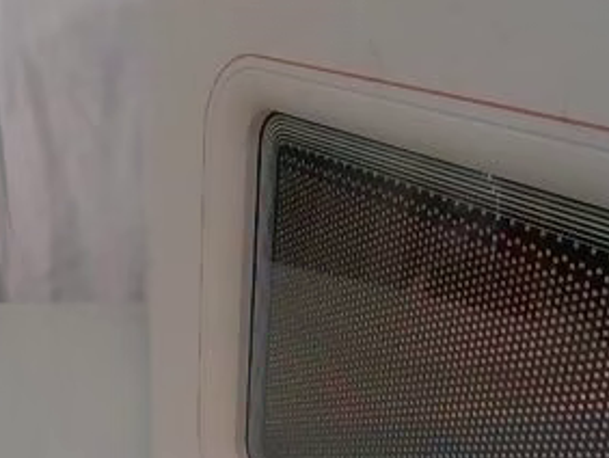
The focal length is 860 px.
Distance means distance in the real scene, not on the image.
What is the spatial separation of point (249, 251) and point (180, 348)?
0.195ft

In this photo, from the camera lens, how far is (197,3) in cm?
27.0

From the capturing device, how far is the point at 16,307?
1.977 feet

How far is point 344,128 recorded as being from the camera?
0.743 ft

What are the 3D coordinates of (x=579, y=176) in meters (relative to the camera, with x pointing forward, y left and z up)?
(0.171, -0.053, 0.010)

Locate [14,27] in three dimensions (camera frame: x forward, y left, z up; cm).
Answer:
(61.8, 21.1, 14.6)

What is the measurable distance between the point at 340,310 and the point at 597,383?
82 millimetres

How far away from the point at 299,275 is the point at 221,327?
0.05 m

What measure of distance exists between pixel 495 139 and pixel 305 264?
0.09m

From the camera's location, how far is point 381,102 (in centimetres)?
21.1

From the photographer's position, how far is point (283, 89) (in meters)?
0.24

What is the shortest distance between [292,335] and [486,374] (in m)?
0.07

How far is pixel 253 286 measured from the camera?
0.28 meters

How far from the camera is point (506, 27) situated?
0.18 m

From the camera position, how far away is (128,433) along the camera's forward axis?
17.84 inches

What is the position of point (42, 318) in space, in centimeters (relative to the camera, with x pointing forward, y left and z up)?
(58.8, 18.5, -6.3)

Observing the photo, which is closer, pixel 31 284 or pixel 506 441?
pixel 506 441

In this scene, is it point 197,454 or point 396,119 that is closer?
point 396,119

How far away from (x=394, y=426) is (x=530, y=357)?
5.3 centimetres

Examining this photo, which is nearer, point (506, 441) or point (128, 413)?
point (506, 441)

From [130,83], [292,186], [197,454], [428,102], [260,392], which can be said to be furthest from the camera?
[130,83]

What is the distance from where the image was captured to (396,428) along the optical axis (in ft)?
0.77

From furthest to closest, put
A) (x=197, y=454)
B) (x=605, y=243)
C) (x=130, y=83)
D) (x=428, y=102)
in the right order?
(x=130, y=83) > (x=197, y=454) > (x=428, y=102) > (x=605, y=243)
